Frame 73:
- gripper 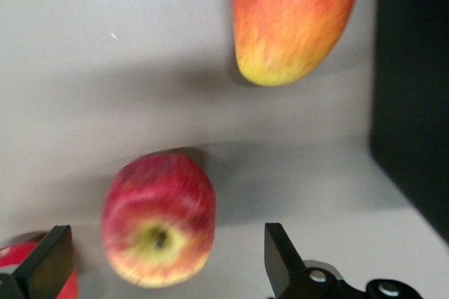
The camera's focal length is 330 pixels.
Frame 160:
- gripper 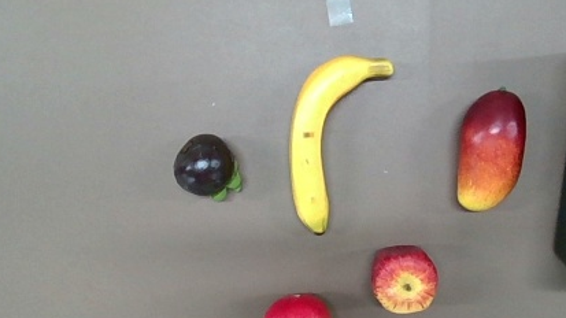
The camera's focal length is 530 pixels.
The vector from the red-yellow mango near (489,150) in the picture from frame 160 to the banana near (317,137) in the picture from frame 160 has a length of 6.6 inches.
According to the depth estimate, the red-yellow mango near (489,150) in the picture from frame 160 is 20.0 inches from the camera.
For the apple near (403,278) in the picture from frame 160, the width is 2.6 inches.
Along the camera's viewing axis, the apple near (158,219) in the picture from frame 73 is 6.7 inches out.
